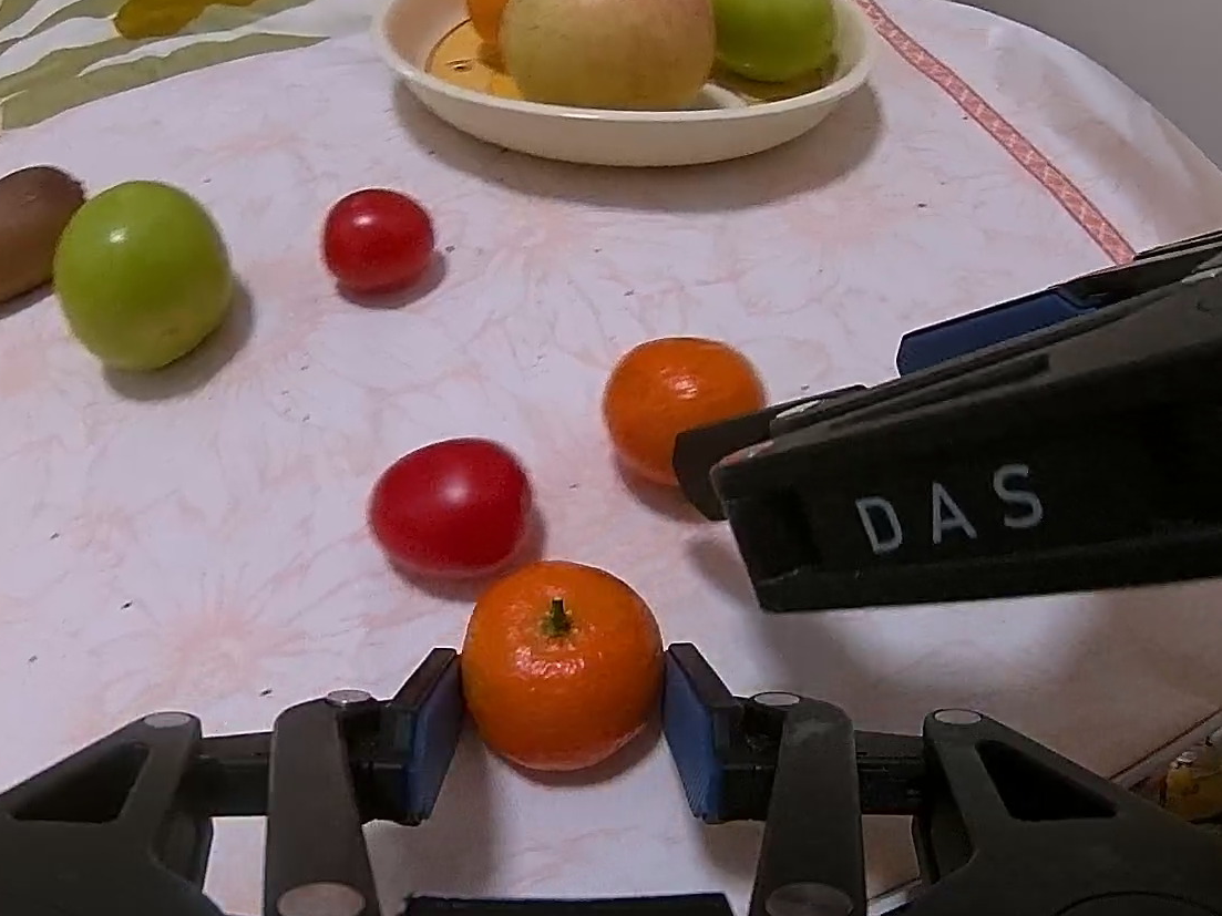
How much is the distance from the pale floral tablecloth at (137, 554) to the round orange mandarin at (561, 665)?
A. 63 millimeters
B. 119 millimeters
B
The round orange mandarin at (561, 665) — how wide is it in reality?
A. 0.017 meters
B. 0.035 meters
B
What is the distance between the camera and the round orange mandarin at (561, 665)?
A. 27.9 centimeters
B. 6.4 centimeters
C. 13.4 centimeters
C
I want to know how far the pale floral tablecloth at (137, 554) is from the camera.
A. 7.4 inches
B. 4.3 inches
A
